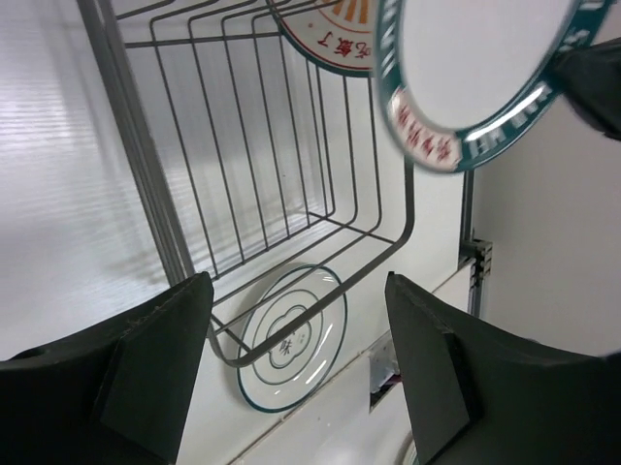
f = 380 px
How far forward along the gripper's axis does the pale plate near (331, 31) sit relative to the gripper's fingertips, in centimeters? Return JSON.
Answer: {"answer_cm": 26.1}
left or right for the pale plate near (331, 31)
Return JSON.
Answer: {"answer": "right"}
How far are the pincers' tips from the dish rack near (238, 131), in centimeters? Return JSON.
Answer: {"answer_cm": 23.2}
